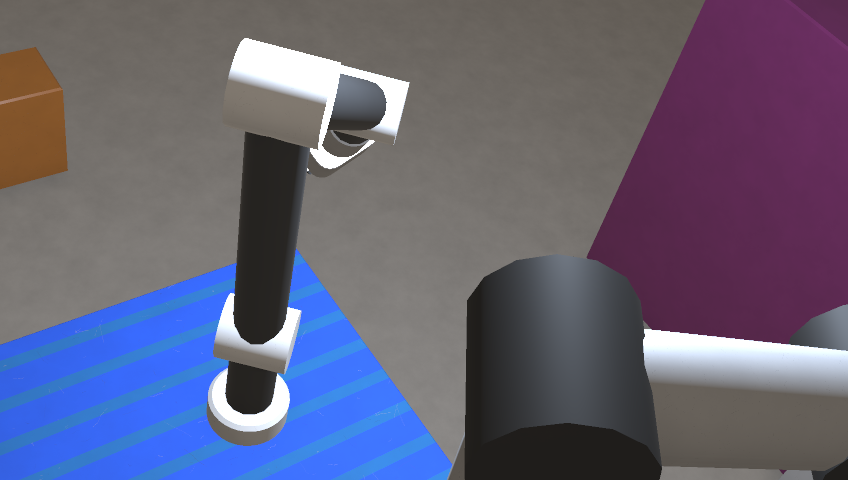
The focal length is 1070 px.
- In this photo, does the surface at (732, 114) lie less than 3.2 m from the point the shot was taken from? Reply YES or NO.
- YES
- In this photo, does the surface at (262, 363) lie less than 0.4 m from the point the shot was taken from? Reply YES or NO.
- NO
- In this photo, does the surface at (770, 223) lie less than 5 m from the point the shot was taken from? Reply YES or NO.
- YES
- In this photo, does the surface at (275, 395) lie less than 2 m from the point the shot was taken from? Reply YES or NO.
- YES
